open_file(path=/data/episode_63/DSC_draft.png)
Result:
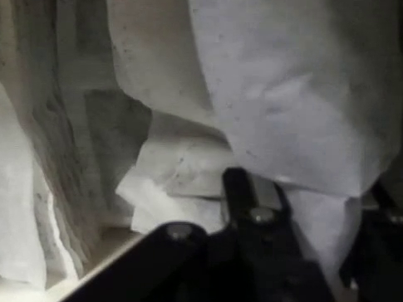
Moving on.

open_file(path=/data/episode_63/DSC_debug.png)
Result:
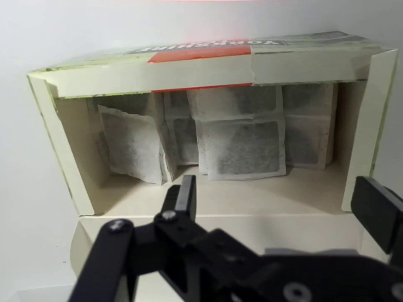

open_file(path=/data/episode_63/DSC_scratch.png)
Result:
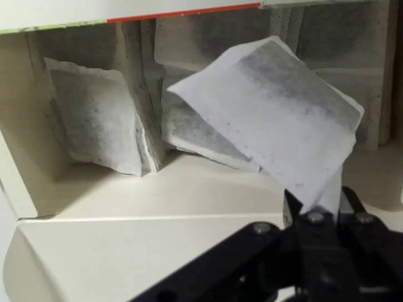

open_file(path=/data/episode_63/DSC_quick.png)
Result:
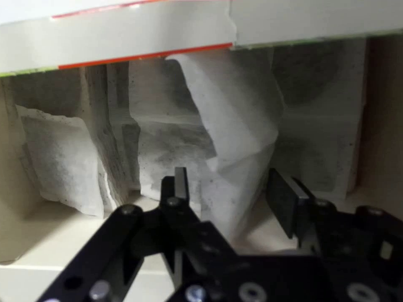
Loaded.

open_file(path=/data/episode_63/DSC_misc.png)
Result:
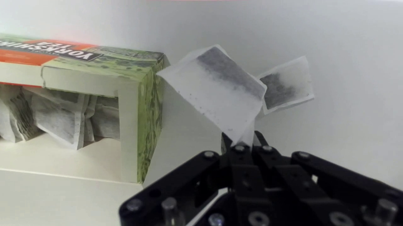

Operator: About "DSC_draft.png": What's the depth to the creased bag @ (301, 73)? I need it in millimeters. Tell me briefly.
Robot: Depth: 130 millimeters.
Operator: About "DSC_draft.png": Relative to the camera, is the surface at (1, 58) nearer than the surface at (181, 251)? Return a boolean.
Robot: False
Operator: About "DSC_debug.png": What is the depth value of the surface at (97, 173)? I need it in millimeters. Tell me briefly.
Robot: Its depth is about 286 millimeters.
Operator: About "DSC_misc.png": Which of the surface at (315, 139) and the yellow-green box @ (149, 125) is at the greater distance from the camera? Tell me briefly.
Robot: Farther: the surface at (315, 139)
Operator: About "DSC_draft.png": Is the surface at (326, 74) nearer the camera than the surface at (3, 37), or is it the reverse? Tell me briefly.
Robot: Going with the surface at (326, 74).
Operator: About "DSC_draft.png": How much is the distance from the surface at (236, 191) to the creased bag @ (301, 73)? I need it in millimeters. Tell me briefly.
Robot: Just about 32 millimeters.
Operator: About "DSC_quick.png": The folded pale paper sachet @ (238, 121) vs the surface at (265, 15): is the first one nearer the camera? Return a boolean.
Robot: False
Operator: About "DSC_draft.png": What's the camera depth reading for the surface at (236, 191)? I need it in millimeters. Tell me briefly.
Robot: Looks like 143 millimeters.
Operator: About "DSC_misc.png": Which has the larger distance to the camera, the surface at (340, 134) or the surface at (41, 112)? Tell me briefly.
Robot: The farther one is the surface at (340, 134).
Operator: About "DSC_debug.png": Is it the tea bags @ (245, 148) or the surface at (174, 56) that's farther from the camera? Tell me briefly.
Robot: The tea bags @ (245, 148) are further.
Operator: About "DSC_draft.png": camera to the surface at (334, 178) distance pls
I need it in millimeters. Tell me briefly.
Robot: About 138 millimeters from the camera.
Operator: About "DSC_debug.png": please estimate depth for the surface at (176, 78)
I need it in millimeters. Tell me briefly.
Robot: About 201 millimeters from the camera.
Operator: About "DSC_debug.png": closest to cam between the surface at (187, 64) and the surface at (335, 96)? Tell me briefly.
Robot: The surface at (187, 64) is closer.
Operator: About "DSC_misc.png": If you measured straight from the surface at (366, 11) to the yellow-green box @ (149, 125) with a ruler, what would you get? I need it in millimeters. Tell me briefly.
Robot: approx 307 millimeters
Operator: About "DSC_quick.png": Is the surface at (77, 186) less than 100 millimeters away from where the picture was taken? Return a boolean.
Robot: False
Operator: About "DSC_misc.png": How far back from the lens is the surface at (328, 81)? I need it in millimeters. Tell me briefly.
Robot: About 336 millimeters.
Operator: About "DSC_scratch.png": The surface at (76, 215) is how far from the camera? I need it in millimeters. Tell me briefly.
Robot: I'd say 253 millimeters.
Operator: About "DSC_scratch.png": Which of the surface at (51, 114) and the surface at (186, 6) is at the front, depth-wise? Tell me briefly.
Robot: The surface at (186, 6) is closer.
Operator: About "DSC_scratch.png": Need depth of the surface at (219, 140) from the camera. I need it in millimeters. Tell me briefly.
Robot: Close to 275 millimeters.
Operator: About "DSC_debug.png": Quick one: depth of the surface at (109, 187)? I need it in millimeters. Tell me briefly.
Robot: The surface at (109, 187) sits about 304 millimeters away.
